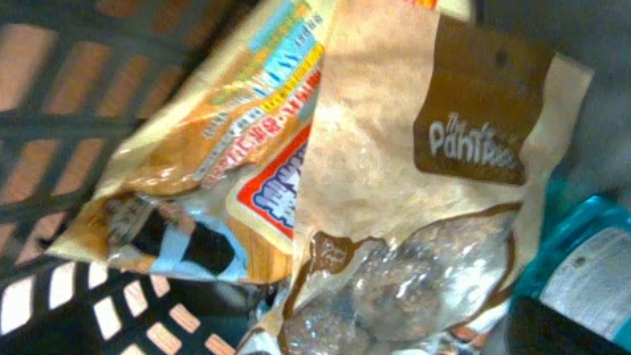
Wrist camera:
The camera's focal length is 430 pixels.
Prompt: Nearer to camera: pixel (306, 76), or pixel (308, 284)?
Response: pixel (306, 76)

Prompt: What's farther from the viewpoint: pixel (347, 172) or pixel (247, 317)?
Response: pixel (247, 317)

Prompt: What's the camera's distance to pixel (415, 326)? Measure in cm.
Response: 23.0 cm

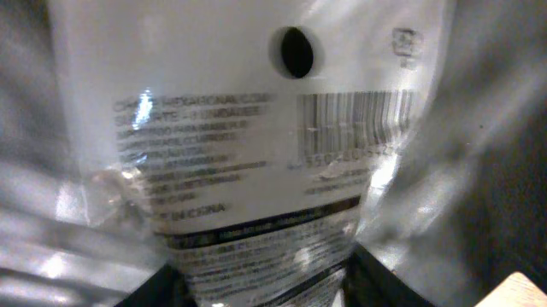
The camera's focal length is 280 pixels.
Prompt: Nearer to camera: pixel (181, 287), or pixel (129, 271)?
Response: pixel (181, 287)

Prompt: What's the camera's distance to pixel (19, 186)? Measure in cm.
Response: 8.0 cm

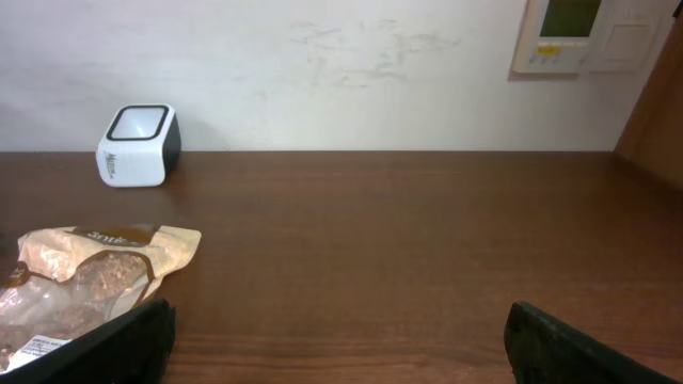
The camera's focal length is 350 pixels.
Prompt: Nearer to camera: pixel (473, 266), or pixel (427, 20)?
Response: pixel (473, 266)

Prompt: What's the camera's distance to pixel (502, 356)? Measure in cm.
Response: 27.5 cm

